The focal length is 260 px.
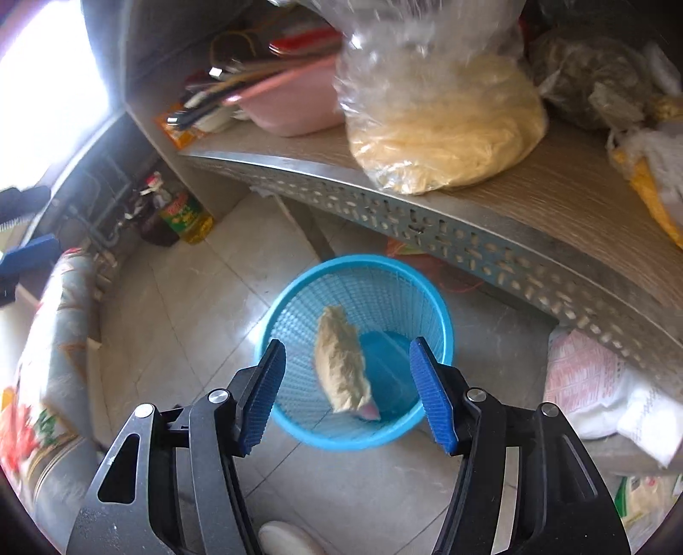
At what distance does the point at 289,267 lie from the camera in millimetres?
697

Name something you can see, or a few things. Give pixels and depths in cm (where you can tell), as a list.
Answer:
- crumpled tan paper (342, 363): 33.4 cm
- white bag (598, 393)
- blue mesh waste basket (384, 278)
- perforated metal shelf (470, 239)

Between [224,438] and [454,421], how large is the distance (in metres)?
0.066

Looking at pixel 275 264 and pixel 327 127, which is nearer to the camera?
pixel 327 127

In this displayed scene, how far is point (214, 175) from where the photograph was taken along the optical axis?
863 mm

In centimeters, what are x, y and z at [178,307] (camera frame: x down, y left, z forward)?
(9.5, 60.9, 79.0)

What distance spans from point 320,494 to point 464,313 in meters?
0.445

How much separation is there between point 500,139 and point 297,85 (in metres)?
0.216

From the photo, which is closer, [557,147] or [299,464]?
[557,147]

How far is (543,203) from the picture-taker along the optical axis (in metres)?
0.133

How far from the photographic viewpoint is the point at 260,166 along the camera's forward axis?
30.7 centimetres

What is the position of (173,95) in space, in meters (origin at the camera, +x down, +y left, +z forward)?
(-0.643, 0.609, 0.585)

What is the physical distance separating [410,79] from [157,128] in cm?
93.8

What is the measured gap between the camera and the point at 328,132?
280mm

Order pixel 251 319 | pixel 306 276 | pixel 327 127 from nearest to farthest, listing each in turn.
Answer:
pixel 327 127 → pixel 306 276 → pixel 251 319

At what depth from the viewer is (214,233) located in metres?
0.957

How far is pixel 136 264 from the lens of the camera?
1165 millimetres

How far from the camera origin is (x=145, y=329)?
80.4cm
